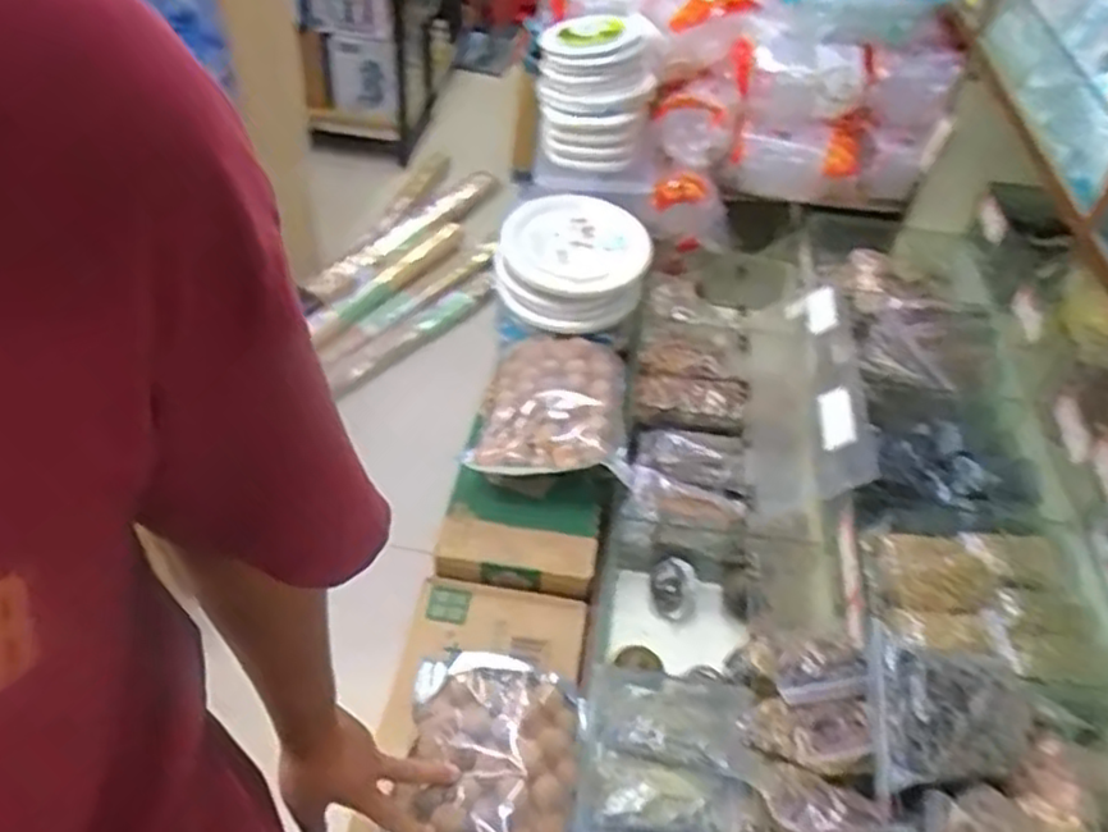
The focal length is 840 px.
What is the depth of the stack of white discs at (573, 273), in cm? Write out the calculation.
Endpoints: (493, 262), (652, 262)
Physical size ≈ 24.3 cm
Apparent size = 652 - 493 = 159 px
Depth = focal length × physical size / apparent size = 840 × 24.3 / 159 = 128.4 cm
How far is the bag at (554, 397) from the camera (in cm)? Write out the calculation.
Endpoints: (466, 450), (622, 449)
Physical size ≈ 21.6 cm
Apparent size = √((622 - 466)² + (450 - 449)²) = 156 px
Depth = focal length × physical size / apparent size = 840 × 21.6 / 156 = 116.3 cm
